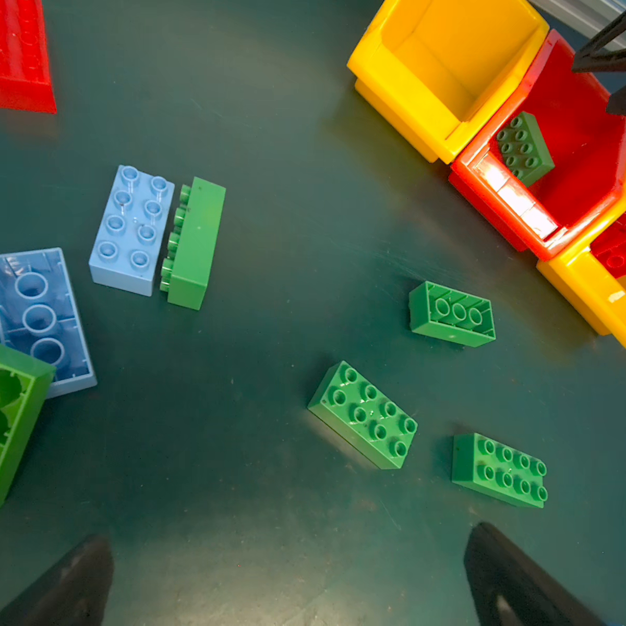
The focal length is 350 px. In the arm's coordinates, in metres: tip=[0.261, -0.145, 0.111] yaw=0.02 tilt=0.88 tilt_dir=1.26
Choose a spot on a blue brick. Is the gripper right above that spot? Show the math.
Blue brick: at (31, 292)
Spot straight below the gripper: (207, 517)
Gap right in the picture: about -0.094 m
Gap up in the picture: about 0.097 m
Picture right, in the arm's axes = (cos(yaw), sin(yaw)) = (cos(0.02), sin(0.02)) = (1.000, 0.020)
Picture up, in the arm's axes = (-sin(yaw), cos(yaw)) = (-0.020, 1.000)
Move = gap right * picture right + gap up * picture up = -0.094 * (1.000, 0.020) + 0.097 * (-0.020, 1.000) = (-0.096, 0.095) m
Goal = tip + move = (0.261, -0.145) + (-0.096, 0.095) = (0.165, -0.050) m
Length of the move = sqrt((-0.096)^2 + 0.095^2) = 0.135 m
Lined up (within 0.02 m)? 0.135 >= 0.02, so no
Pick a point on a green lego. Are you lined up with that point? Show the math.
Green lego: at (494, 468)
Spot straight below the gripper: (207, 517)
Gap right in the picture: about 0.190 m
Gap up in the picture: about 0.023 m
Picture right, in the arm's axes = (cos(yaw), sin(yaw)) = (cos(0.02), sin(0.02)) = (1.000, 0.020)
Picture up, in the arm's axes = (-sin(yaw), cos(yaw)) = (-0.020, 1.000)
Move = gap right * picture right + gap up * picture up = 0.190 * (1.000, 0.020) + 0.023 * (-0.020, 1.000) = (0.190, 0.027) m
Goal = tip + move = (0.261, -0.145) + (0.190, 0.027) = (0.451, -0.118) m
Length of the move = sqrt(0.190^2 + 0.027^2) = 0.192 m
Lined up (within 0.02 m)? 0.192 >= 0.02, so no
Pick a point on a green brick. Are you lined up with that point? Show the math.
Green brick: at (369, 420)
Spot straight below the gripper: (207, 517)
Gap right in the picture: about 0.091 m
Gap up in the picture: about 0.047 m
Picture right, in the arm's axes = (cos(yaw), sin(yaw)) = (cos(0.02), sin(0.02)) = (1.000, 0.020)
Picture up, in the arm's axes = (-sin(yaw), cos(yaw)) = (-0.020, 1.000)
Move = gap right * picture right + gap up * picture up = 0.091 * (1.000, 0.020) + 0.047 * (-0.020, 1.000) = (0.090, 0.049) m
Goal = tip + move = (0.261, -0.145) + (0.090, 0.049) = (0.351, -0.096) m
Length of the move = sqrt(0.090^2 + 0.049^2) = 0.102 m
Lined up (within 0.02 m)? 0.102 >= 0.02, so no
